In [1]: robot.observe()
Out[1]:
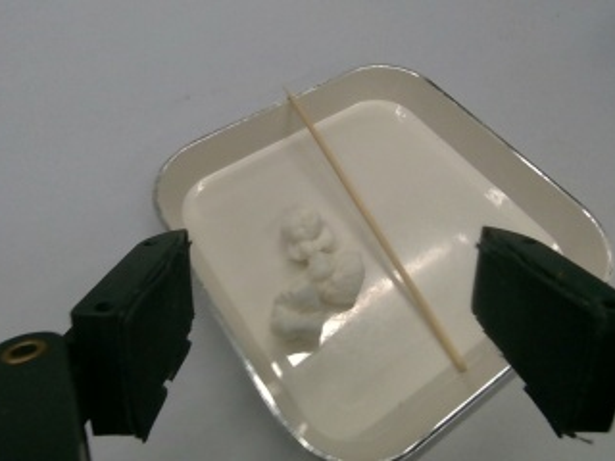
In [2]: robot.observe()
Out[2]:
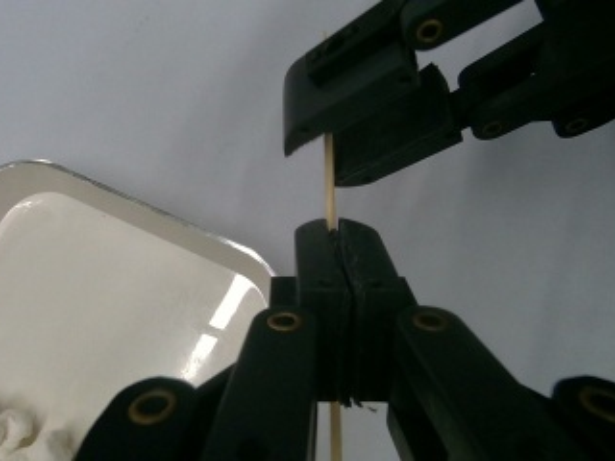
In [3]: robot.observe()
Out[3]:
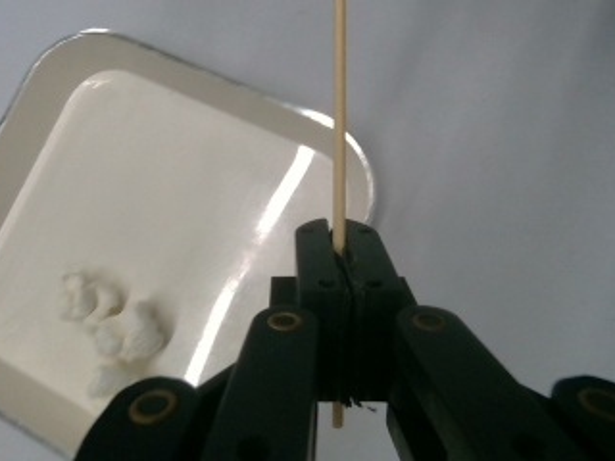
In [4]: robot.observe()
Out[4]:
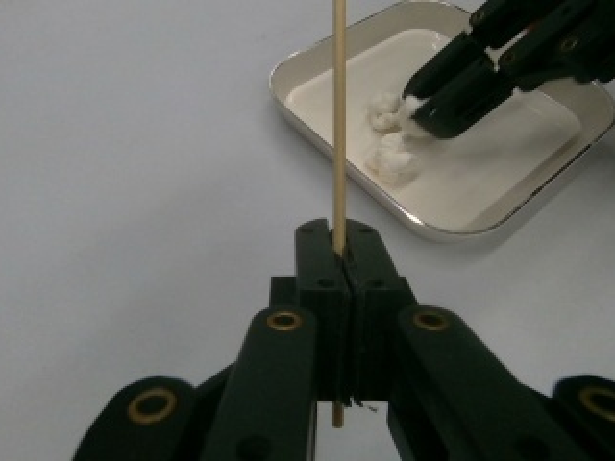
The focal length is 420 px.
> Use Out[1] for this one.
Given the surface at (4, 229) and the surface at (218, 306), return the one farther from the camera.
The surface at (4, 229)
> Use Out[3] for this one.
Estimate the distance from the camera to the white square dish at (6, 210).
17.4 cm
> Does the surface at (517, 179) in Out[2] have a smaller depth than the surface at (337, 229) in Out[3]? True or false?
False
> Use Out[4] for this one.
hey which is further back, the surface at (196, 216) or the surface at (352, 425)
The surface at (196, 216)
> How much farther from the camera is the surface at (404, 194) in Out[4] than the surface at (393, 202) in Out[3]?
4.8 cm
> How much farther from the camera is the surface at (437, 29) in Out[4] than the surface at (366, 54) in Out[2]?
18.5 cm
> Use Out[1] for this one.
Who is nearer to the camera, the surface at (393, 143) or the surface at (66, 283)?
The surface at (66, 283)
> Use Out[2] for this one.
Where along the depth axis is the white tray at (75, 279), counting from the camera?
17.6 cm
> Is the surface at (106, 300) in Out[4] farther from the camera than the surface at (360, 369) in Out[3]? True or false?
True
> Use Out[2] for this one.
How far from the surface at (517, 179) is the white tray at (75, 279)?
20.0 cm
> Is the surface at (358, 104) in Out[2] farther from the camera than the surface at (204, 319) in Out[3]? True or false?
False
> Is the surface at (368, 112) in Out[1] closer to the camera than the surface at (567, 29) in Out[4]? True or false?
False
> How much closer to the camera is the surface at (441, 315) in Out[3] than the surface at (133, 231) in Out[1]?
11.1 cm
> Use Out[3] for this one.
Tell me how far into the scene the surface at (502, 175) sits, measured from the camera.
16.2 cm
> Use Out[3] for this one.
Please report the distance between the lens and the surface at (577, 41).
16.6 cm
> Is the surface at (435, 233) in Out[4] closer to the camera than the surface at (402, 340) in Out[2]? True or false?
False
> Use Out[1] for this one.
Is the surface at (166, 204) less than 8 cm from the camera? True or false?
False
